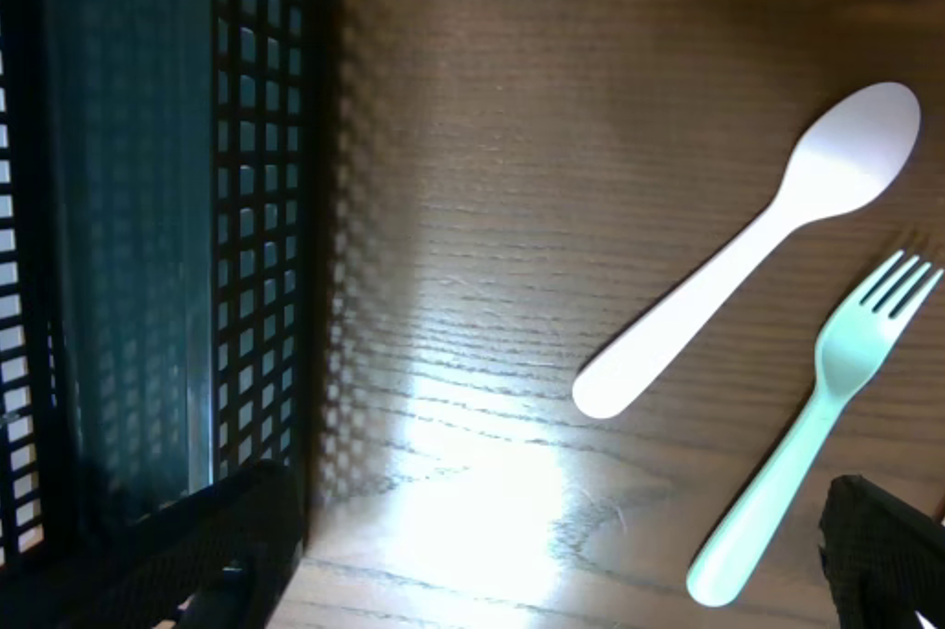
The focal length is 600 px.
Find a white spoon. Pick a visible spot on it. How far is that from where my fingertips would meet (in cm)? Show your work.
Where the fingertips would meet: pixel (555, 515), depth ≈ 9.5 cm
White spoon: pixel (852, 149), depth ≈ 20.3 cm
Forward = object depth - fingertip depth = 20.3 - 9.5 = 10.8 cm
Right of the fingertips ≈ 10.2 cm
Down from the fingertips ≈ -8.5 cm
Distance = sqrt(forward^2 + right^2 + down^2) = sqrt(10.8^2 + 10.2^2 + (-8.5)^2) = 17.1 cm
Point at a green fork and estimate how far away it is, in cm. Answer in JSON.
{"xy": [868, 320], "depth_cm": 21.6}
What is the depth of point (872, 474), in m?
0.233
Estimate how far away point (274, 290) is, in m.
0.199
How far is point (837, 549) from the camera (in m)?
0.090
